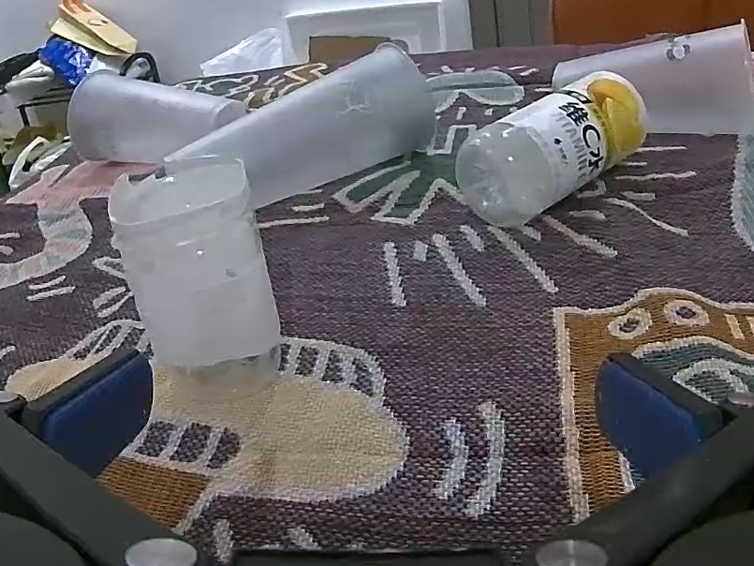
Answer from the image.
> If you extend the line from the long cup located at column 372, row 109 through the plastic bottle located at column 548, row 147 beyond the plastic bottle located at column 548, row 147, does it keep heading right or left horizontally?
Right
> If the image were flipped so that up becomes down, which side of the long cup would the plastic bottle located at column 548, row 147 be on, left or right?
Right
